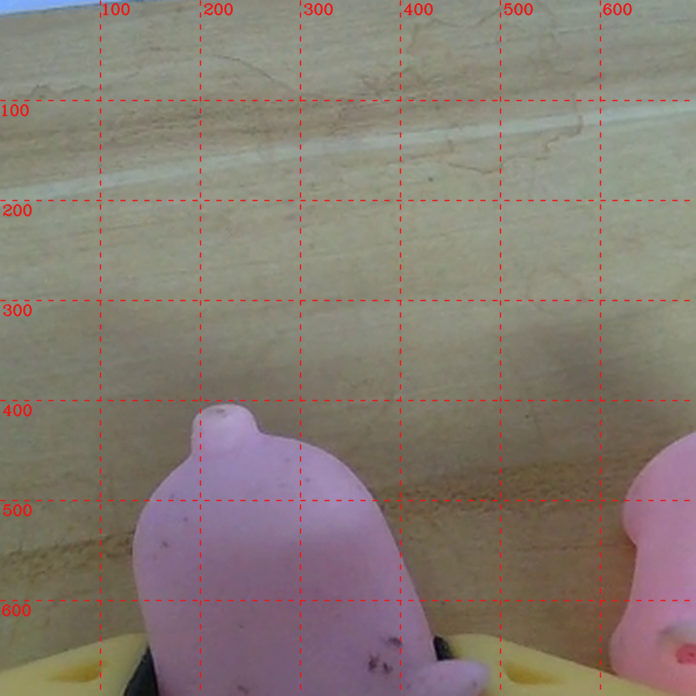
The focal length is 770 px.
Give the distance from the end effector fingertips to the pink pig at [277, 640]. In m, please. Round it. Approx. 0.02 meters.
